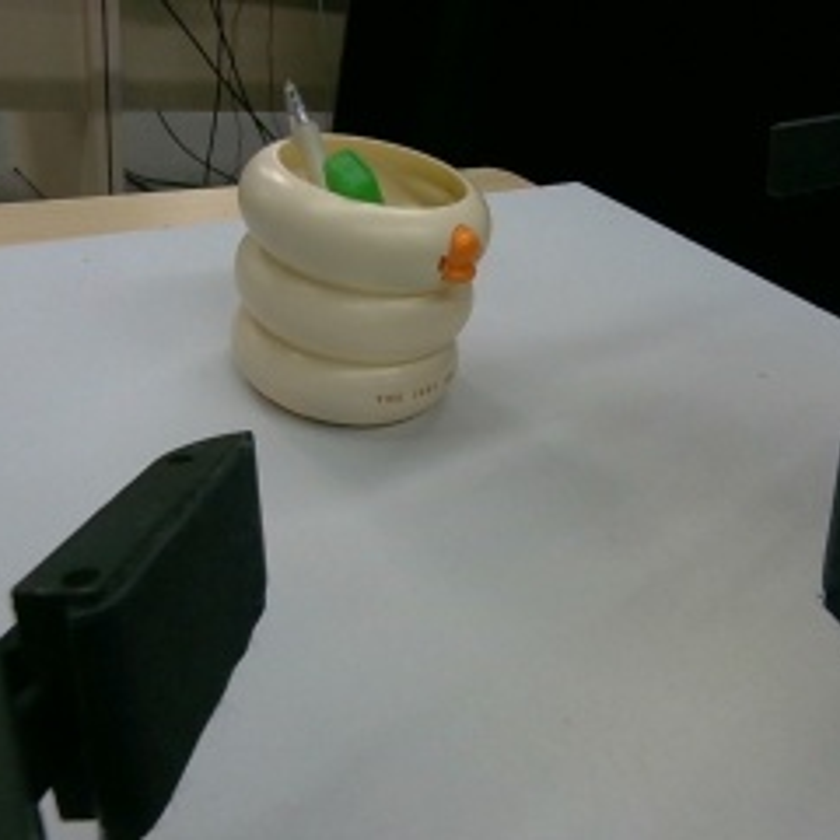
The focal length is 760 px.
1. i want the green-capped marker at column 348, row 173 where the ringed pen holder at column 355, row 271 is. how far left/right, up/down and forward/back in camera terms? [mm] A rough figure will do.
Right by 3 millimeters; down by 37 millimeters; back by 3 millimeters.
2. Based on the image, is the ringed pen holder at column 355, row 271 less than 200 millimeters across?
Yes.
